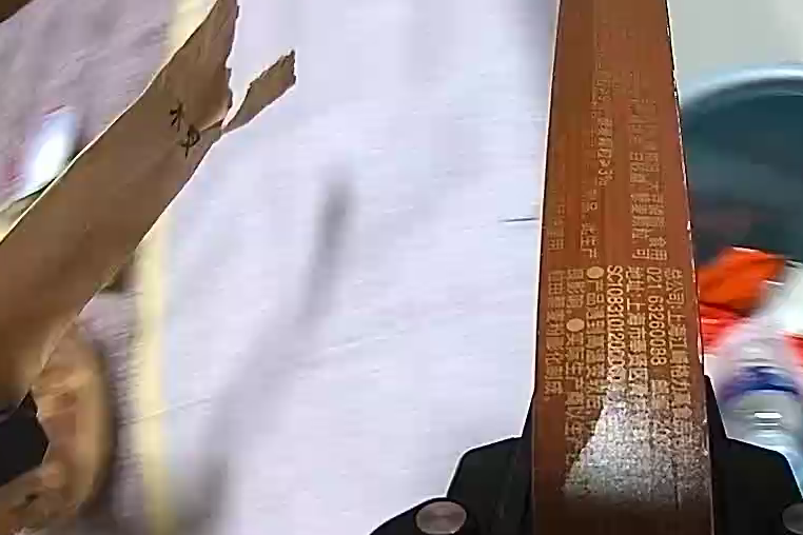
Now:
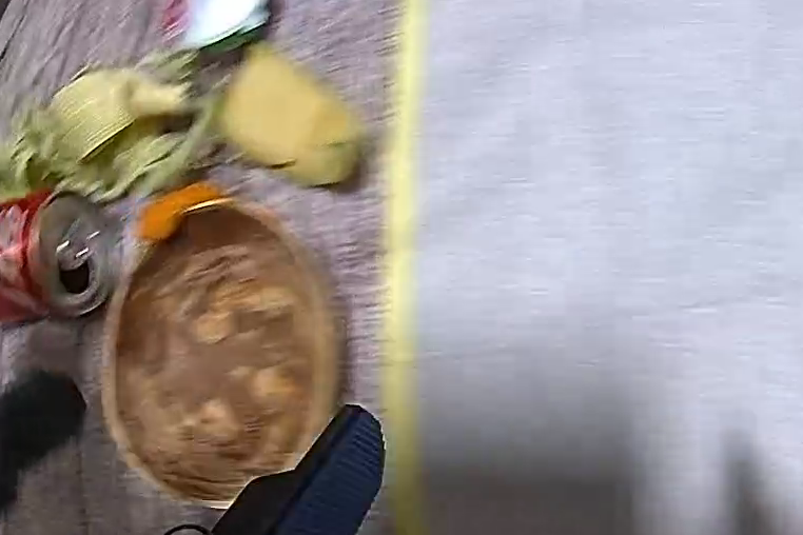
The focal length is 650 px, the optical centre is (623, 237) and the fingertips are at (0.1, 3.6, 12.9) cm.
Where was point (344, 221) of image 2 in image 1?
[117, 316]
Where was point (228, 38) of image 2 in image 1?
[45, 186]
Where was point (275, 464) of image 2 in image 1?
[78, 506]
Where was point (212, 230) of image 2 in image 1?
[31, 335]
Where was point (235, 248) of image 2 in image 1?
[48, 346]
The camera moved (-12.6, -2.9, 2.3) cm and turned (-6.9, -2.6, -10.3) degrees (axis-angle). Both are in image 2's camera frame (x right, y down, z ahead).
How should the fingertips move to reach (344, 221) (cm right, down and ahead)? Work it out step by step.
In image 1: (117, 316)
Lens distortion: too large to triangulate
Depth by eye ≈ 22.9 cm
Right of the camera ≈ -10.6 cm
Down from the camera ≈ -0.6 cm
Offset = (right, down, depth) - fingertips = (-10.6, -0.6, 22.9) - (0.1, 3.6, 12.9) = (-10.7, -4.2, 10.0) cm
Is that point where the fingertips would close? no
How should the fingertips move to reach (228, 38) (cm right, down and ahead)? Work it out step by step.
In image 1: (45, 186)
Lens distortion: too large to triangulate
Depth by eye ≈ 23.8 cm
Right of the camera ≈ -17.4 cm
Down from the camera ≈ -8.8 cm
Offset = (right, down, depth) - fingertips = (-17.4, -8.8, 23.8) - (0.1, 3.6, 12.9) = (-17.5, -12.4, 10.9) cm
Is that point where the fingertips would close? no
